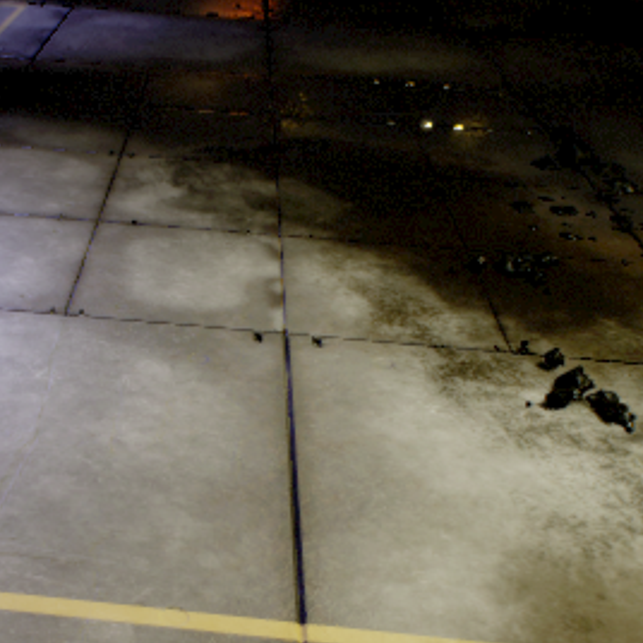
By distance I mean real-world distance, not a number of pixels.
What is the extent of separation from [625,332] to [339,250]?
3.46 ft

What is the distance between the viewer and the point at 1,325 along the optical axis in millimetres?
2440

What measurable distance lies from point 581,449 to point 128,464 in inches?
51.1

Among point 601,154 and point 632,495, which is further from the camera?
point 601,154

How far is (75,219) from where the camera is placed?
3.18 m

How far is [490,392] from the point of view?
2.57 m

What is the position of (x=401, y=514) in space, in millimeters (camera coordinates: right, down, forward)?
(199, 503, 2010)

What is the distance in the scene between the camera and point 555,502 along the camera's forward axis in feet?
7.09

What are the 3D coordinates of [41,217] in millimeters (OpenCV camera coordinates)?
(-1164, -433, 3156)

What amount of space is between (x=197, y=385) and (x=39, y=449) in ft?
1.82

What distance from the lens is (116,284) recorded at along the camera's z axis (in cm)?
278

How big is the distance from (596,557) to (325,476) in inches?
26.8

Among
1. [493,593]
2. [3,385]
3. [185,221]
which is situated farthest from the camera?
[185,221]

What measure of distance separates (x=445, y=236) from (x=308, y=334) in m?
1.05

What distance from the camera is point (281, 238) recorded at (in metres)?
3.29

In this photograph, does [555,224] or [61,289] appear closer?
[61,289]

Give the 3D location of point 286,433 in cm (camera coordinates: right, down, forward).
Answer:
(-11, 32, 222)

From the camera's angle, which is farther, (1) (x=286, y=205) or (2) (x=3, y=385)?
(1) (x=286, y=205)

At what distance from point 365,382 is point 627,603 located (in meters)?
0.95

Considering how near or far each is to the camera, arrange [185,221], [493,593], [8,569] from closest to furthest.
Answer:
[8,569], [493,593], [185,221]

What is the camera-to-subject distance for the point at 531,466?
228 cm

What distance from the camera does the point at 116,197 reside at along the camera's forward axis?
341 cm

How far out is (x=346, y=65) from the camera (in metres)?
5.61
